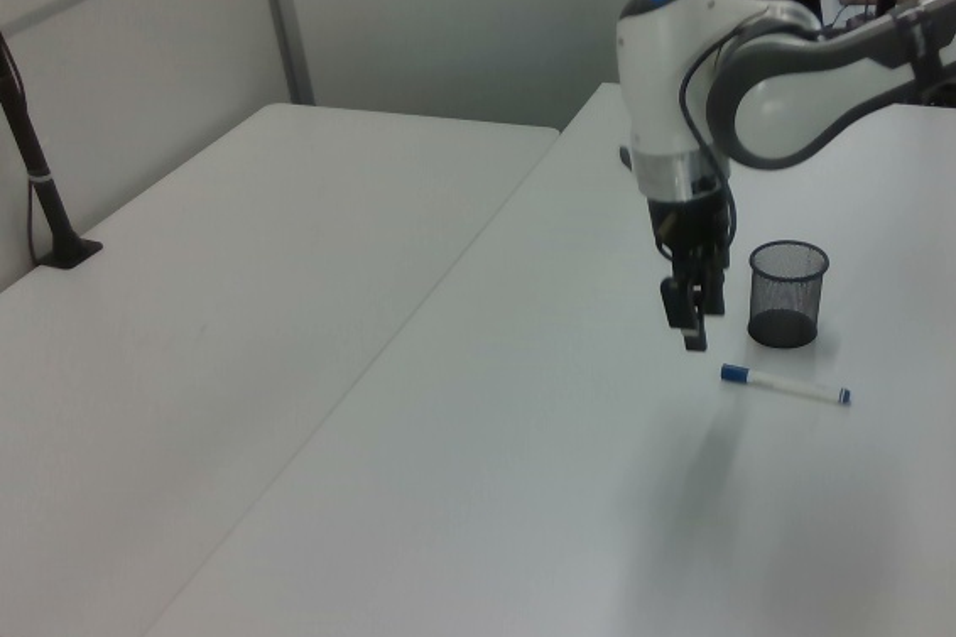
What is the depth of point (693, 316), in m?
0.986
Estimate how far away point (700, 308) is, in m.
1.004
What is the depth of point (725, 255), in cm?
106.3
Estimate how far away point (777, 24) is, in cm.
82.4
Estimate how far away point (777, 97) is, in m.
0.774
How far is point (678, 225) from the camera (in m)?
0.956
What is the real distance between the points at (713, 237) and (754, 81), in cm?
21.0
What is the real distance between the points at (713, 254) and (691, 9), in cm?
25.6
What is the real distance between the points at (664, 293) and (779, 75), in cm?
25.7
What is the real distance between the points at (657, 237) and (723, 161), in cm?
9.9
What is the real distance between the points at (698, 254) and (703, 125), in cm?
13.6
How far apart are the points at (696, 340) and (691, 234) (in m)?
0.118
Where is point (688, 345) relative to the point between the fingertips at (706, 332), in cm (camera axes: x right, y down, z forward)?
-2.4, 1.5, -3.6
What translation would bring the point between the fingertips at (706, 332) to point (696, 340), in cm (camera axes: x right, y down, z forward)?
-1.7, 1.0, -4.4
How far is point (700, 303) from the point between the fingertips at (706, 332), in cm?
7.2
